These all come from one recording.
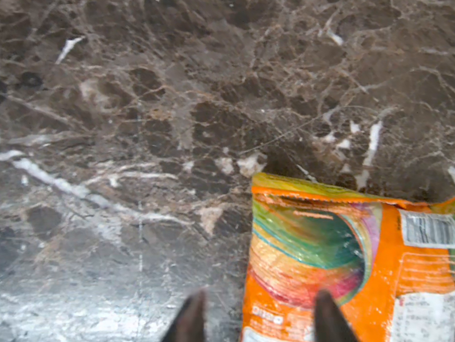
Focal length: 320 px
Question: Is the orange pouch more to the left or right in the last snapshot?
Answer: right

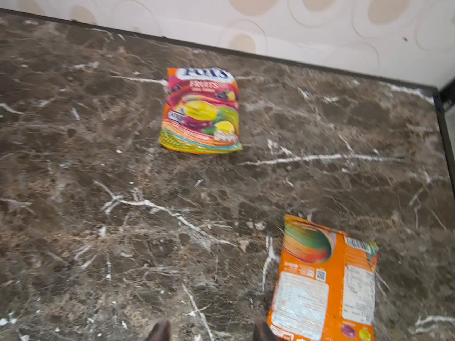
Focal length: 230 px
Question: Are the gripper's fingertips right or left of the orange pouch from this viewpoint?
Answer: left

